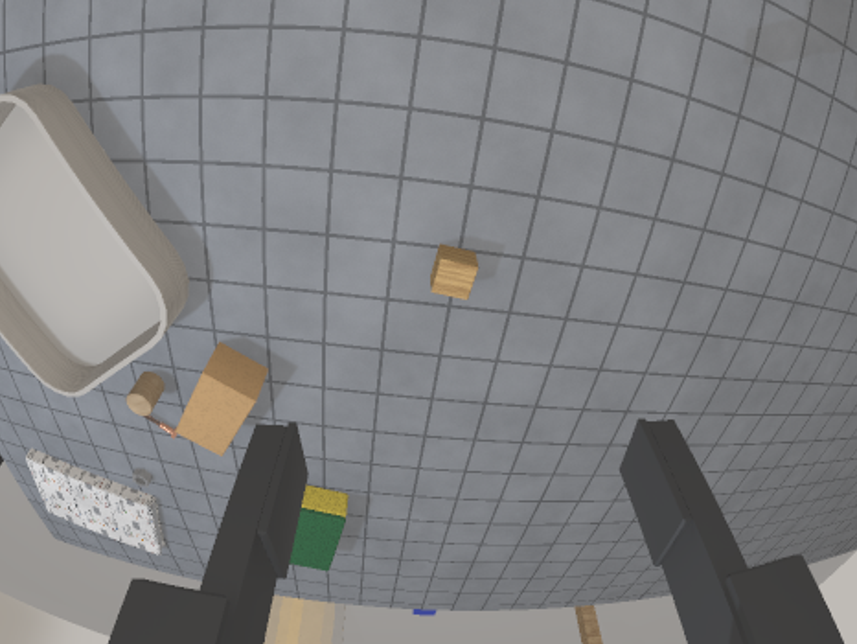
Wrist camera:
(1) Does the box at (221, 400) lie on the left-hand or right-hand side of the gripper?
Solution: left
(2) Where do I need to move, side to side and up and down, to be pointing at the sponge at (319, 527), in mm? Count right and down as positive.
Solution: (-110, +313)
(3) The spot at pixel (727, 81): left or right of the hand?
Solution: right
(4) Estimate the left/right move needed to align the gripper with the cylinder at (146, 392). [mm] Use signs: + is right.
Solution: -235
